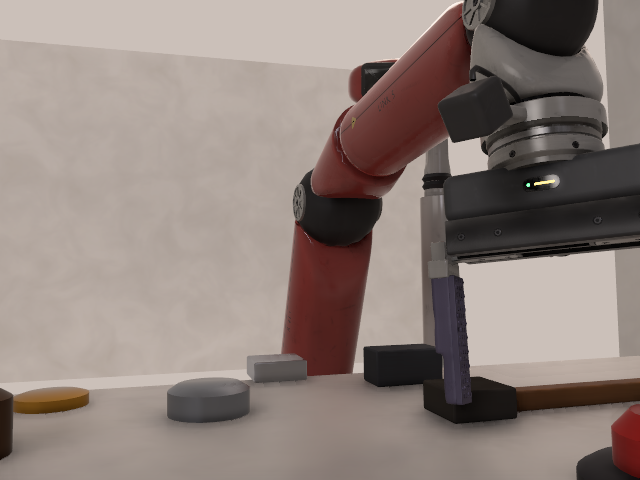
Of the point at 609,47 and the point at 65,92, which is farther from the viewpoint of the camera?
the point at 65,92

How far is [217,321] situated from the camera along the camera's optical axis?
5.384m

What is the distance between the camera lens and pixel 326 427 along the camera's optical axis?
1.147ft

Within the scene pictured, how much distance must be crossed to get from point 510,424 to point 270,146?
5.412m

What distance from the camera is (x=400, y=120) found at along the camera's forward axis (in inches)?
17.89

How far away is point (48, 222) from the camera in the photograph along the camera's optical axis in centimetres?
505.2

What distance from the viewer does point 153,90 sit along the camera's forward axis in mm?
5366

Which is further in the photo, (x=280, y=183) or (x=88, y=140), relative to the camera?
(x=280, y=183)

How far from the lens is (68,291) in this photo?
505.9 cm

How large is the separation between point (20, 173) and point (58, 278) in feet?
3.214

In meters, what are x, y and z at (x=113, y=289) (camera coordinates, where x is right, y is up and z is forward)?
(-1.866, -0.447, 5.159)

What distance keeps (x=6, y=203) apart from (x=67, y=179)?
21.20 inches

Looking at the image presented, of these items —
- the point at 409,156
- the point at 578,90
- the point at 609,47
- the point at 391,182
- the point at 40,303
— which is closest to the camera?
the point at 578,90

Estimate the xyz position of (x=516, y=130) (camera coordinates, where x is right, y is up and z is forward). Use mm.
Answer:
(109, 61, 316)

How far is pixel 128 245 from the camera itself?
521.7 centimetres

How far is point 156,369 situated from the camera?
5.212 metres

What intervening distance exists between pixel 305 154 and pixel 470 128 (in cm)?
551.2

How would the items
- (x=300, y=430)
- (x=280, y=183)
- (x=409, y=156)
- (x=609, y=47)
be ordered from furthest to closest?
1. (x=280, y=183)
2. (x=609, y=47)
3. (x=409, y=156)
4. (x=300, y=430)

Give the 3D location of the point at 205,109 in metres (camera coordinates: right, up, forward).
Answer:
(-1.100, 1.253, 5.483)

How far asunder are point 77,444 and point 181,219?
16.987 ft

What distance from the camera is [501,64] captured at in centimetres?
32.0

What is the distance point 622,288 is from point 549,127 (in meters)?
3.674

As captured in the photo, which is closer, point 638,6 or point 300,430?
point 300,430
